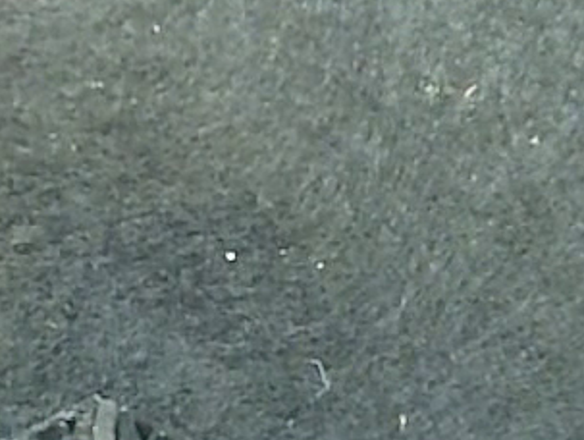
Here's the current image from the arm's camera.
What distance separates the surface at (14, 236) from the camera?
117 mm
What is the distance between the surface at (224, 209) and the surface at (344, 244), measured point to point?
18 mm
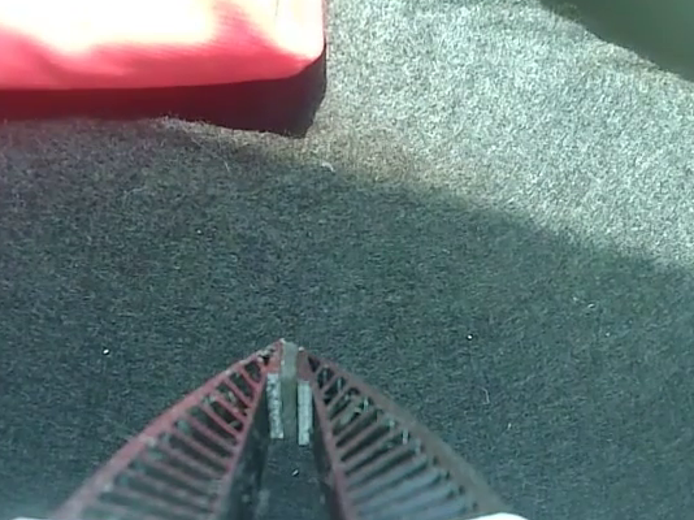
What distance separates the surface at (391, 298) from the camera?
190 mm
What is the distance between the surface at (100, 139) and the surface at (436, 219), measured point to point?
105 mm
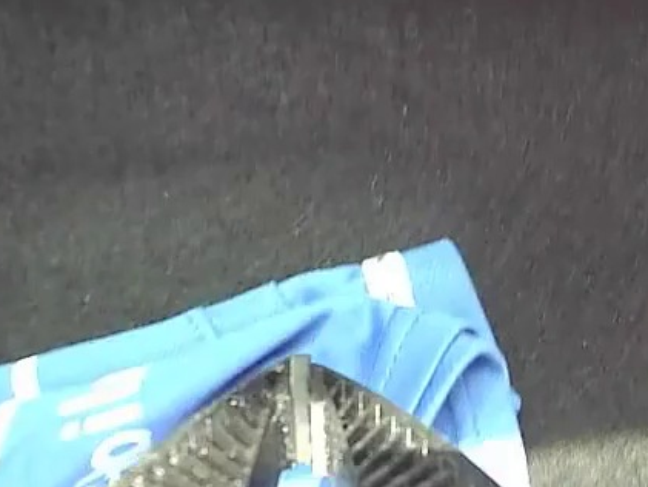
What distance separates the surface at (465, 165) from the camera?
186 mm
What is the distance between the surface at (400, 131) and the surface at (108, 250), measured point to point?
82 mm
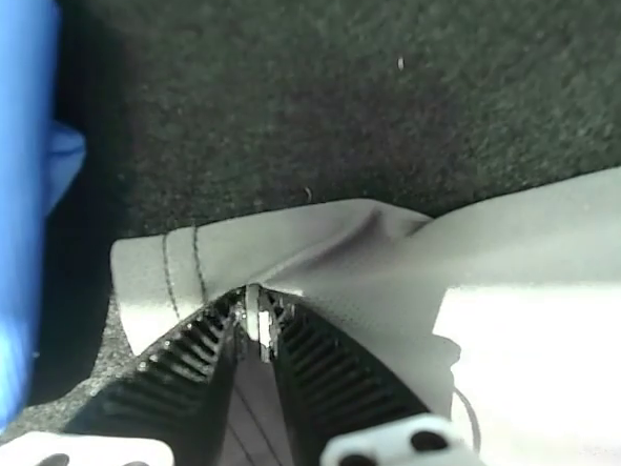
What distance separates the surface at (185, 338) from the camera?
103 mm
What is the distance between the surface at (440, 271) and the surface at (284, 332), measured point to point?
43 mm
